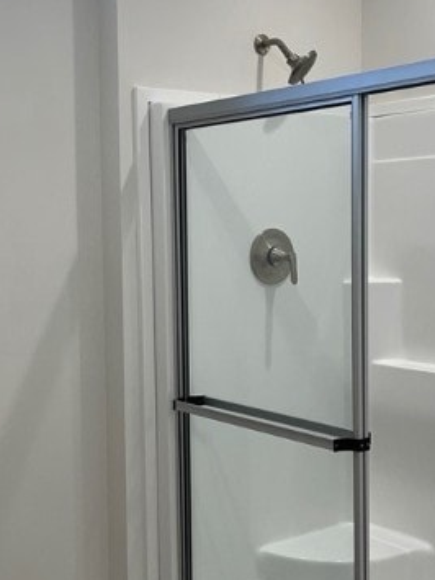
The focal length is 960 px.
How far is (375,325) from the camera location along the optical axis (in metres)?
3.15

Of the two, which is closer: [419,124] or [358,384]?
[358,384]

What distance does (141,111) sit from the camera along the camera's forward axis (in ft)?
8.81

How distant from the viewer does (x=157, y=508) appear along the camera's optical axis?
2.77 m

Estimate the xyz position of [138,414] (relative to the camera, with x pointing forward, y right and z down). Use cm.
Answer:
(273, -23, 35)

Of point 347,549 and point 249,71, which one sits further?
point 249,71

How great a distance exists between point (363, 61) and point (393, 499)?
4.80 feet

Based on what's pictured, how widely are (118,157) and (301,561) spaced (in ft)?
3.90

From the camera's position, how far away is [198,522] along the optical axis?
9.08ft

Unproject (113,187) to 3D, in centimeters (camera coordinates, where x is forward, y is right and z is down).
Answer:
(269, -29, -29)

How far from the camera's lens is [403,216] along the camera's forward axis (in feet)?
10.1

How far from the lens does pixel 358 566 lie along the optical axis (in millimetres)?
2245

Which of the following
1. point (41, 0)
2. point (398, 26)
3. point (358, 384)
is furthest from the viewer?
point (398, 26)

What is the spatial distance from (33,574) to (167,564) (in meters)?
0.39

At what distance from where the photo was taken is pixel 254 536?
269 centimetres

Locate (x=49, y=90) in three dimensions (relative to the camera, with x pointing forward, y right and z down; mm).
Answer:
(2623, -459, -546)

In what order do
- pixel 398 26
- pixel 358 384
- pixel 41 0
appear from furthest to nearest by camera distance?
pixel 398 26
pixel 41 0
pixel 358 384

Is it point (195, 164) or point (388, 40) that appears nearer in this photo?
point (195, 164)

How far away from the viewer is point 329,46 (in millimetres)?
3168

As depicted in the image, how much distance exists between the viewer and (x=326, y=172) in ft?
7.44

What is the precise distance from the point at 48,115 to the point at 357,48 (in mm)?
1183

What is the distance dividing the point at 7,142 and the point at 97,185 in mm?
295

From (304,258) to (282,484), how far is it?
609mm
